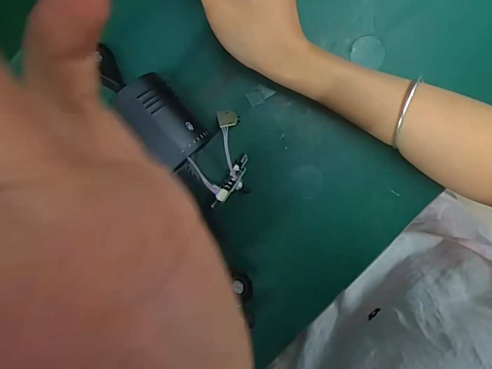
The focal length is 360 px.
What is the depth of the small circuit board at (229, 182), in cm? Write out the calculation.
Opposite edges: (244, 153), (212, 208)
Actual span ≈ 5.2 cm
Span in pixels = √((244 − 212)² + (208 − 153)²) = 64 px
Distance from the camera = focal length × actual span ÷ span in pixels = 360 × 5.2 ÷ 64 = 29.2 cm
